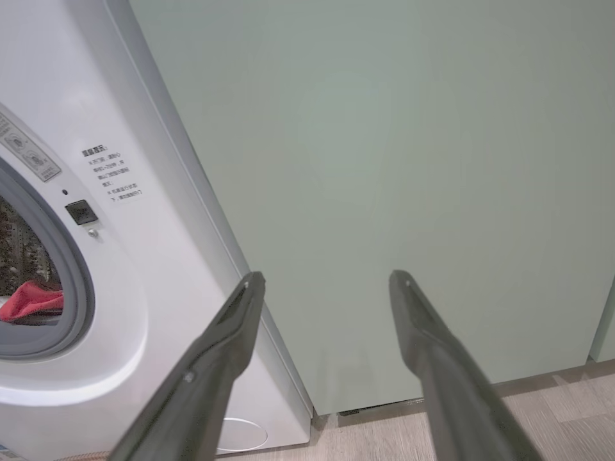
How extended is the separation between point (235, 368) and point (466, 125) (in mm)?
280

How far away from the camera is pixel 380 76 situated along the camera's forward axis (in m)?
0.256

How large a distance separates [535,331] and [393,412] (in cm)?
29.4

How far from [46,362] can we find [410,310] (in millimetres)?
564

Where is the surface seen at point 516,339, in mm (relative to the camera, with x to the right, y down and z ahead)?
(288, 150, 400)

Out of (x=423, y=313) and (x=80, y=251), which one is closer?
(x=423, y=313)

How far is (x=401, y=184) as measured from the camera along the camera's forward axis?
0.977ft

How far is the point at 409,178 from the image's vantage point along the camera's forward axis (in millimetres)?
295

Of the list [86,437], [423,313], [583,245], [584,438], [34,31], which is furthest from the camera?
[86,437]

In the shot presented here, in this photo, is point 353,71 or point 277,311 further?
point 277,311

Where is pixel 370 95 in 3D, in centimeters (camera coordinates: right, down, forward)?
(5.2, -11.1, 26.2)

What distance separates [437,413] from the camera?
63mm

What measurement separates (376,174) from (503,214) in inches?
5.64

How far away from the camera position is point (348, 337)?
396 mm

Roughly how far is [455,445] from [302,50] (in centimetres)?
26.6

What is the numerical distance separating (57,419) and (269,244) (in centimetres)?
48.1

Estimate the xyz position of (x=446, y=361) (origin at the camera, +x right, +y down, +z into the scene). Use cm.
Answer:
(3.2, 3.0, 6.8)

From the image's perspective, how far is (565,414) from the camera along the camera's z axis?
1.480ft

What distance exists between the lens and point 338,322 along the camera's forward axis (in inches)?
15.06

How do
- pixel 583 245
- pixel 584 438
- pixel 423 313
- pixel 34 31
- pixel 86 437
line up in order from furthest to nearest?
pixel 86 437 → pixel 584 438 → pixel 583 245 → pixel 34 31 → pixel 423 313

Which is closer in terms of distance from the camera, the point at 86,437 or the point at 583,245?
the point at 583,245

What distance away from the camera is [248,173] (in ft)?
0.969

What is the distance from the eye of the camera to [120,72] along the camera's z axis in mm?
257
